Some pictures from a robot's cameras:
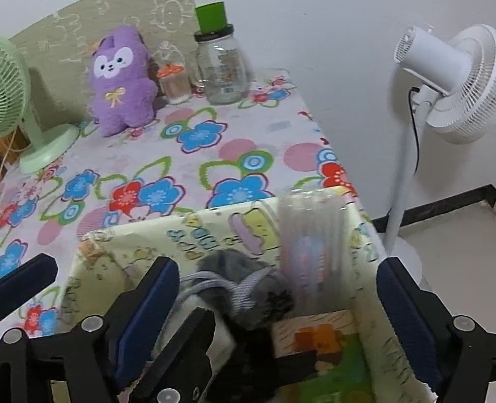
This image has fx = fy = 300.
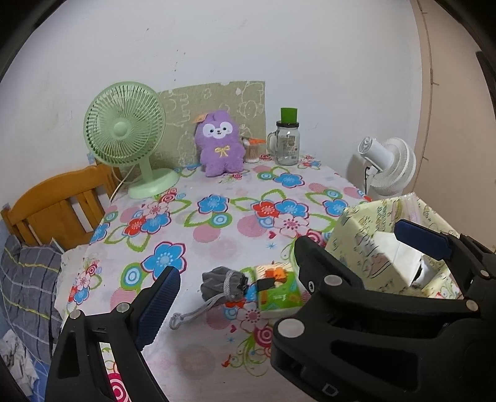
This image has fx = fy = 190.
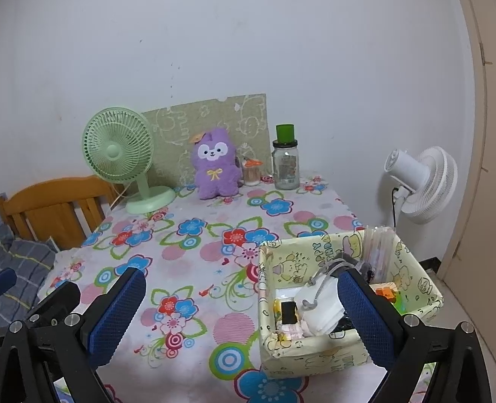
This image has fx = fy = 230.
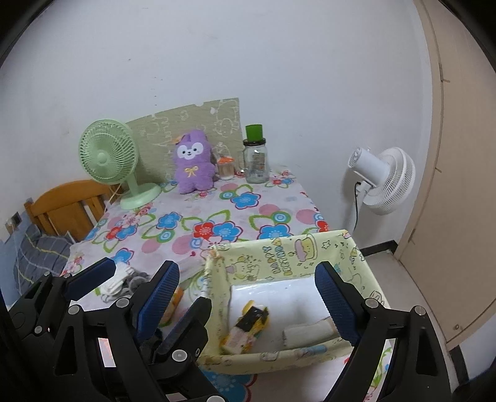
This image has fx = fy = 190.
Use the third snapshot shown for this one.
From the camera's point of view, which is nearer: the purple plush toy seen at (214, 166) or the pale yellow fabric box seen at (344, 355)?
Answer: pale yellow fabric box
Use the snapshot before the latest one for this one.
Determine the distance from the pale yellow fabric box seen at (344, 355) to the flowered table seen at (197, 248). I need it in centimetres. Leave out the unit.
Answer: 35.6
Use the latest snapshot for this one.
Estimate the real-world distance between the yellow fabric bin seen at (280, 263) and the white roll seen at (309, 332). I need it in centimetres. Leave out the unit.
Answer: 10.7
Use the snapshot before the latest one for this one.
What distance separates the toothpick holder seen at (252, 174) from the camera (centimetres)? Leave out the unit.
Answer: 71.8
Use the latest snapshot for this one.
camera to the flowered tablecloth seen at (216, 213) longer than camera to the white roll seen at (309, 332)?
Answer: yes
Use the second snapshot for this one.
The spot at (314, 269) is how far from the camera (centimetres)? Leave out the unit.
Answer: 8.1
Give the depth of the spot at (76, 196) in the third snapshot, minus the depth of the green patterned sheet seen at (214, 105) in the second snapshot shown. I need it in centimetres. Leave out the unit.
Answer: 21.0
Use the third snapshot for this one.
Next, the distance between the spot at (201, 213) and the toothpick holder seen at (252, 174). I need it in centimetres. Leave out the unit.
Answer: 21.1
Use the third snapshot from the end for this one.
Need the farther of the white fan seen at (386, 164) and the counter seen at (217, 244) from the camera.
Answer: white fan
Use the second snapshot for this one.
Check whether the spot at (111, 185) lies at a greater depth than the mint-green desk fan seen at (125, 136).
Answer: yes
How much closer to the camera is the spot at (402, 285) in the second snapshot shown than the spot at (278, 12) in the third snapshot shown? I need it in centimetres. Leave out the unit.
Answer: 43.5
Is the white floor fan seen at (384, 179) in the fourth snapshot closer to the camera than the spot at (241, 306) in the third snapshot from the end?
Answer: no
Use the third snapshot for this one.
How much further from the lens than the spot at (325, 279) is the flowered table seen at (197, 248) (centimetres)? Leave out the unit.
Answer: 20.6
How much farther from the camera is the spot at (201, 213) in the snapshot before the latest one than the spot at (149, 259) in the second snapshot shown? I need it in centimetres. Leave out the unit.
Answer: 30.6
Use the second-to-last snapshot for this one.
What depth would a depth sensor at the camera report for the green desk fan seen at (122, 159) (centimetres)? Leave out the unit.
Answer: 53.0
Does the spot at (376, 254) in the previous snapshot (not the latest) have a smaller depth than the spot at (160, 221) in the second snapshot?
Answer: yes
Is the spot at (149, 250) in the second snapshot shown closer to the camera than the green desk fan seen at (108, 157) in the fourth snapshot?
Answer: yes
